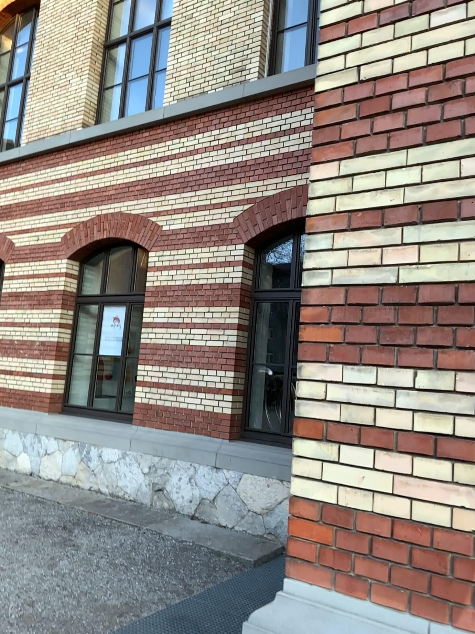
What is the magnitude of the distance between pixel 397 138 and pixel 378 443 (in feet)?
3.54

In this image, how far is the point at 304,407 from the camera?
2.04 metres

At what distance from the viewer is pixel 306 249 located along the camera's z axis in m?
2.11

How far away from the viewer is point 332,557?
190cm

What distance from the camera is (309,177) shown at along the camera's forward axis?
2184mm

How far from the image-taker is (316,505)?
1957 millimetres

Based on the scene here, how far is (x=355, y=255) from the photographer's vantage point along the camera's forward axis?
2.00 metres

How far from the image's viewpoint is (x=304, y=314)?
2.09m

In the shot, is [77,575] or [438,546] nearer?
[438,546]

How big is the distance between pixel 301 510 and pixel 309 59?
1.79 metres

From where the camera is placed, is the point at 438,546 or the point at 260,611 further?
the point at 260,611

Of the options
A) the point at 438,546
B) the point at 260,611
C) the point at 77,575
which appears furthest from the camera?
the point at 77,575

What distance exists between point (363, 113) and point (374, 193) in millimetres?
326

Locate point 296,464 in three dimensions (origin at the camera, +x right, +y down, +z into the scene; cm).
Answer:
(22, 54, 203)

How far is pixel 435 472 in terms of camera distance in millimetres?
1739

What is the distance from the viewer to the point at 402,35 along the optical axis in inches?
79.5

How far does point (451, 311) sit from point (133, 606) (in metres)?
3.48

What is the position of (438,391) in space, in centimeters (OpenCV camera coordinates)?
(64, 24, 176)

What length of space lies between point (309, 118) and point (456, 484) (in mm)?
1537

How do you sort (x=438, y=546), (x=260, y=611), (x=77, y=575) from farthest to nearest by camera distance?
(x=77, y=575) > (x=260, y=611) > (x=438, y=546)

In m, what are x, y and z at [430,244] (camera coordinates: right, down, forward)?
(0.65, -0.24, 1.84)

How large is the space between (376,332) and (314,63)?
1.15 meters
